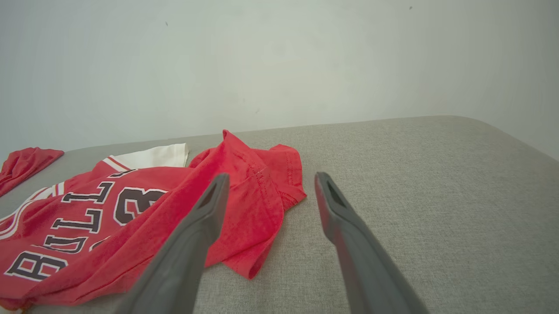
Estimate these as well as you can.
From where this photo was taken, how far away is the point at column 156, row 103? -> 623mm
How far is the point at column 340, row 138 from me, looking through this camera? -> 365mm
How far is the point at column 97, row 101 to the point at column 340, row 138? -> 739mm
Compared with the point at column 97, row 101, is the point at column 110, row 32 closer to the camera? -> Yep
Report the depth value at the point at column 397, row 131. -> 376mm
